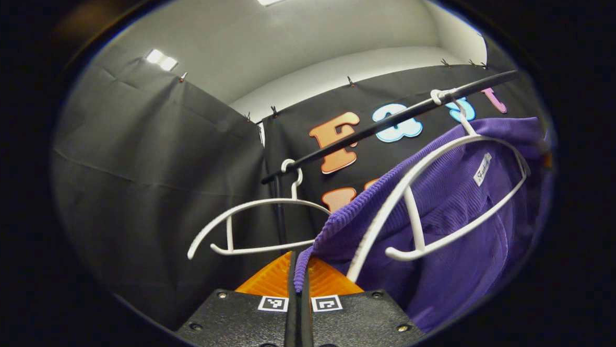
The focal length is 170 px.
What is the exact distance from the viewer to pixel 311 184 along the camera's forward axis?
31.32 inches

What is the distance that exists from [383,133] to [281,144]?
54.9 cm

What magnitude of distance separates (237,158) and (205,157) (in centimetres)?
18.8

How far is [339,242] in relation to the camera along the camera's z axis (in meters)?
0.130

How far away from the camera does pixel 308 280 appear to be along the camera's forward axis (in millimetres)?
88

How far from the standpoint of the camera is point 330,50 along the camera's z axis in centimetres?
128.4

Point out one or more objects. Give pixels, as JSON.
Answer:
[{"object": "purple garment", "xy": [453, 211]}]

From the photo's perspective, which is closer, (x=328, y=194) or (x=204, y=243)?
(x=204, y=243)

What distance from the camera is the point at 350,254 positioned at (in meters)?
0.137

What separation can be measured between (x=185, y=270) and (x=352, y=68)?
6.363ft

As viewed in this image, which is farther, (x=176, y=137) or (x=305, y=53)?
(x=305, y=53)

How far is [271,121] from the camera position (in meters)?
0.996

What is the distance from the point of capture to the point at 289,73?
1488 mm

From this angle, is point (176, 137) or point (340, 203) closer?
point (176, 137)

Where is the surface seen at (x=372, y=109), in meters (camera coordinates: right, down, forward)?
(0.334, -0.366, 0.747)

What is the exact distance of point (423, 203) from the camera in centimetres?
14.7

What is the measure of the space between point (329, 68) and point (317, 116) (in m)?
0.973

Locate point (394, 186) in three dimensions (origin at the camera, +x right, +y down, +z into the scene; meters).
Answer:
(0.078, 0.014, 0.135)
